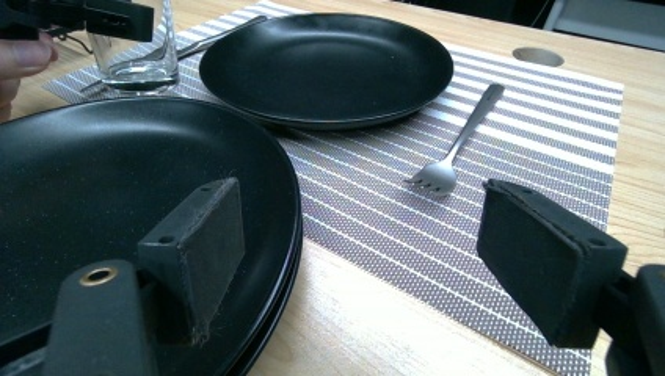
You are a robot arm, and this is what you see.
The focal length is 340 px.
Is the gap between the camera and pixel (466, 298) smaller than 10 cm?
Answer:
No.
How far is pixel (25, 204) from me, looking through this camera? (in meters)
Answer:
From the viewpoint of this photo, pixel (25, 204) is 0.18 m away.
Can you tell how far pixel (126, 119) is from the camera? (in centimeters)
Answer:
The camera is separated from pixel (126, 119) by 22 cm.
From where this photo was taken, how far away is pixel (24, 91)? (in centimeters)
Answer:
The depth of pixel (24, 91) is 31 cm.
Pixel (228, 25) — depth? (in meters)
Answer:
In camera coordinates, pixel (228, 25) has a depth of 0.42 m.
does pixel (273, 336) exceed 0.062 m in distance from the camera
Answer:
Yes.
